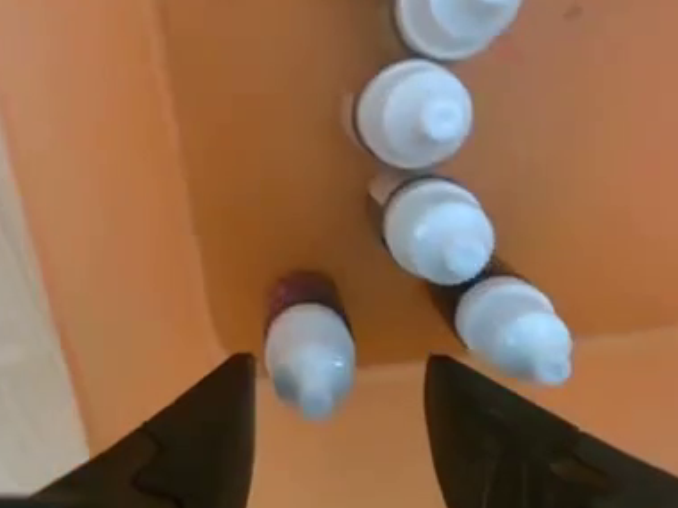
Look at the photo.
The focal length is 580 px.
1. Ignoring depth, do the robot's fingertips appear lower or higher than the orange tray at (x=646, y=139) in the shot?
The robot's fingertips are lower in the shot.
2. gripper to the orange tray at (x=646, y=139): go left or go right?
Measured against the claw, the orange tray at (x=646, y=139) lies right.
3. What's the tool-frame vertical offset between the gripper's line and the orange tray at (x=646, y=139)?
Aligning the fingers with the orange tray at (x=646, y=139), as seen in the wrist camera, takes a vertical move of 4.3 cm up.
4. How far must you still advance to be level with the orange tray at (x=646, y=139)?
In the gripper's forward direction, the gap from the tips to the orange tray at (x=646, y=139) measures 4.8 cm.
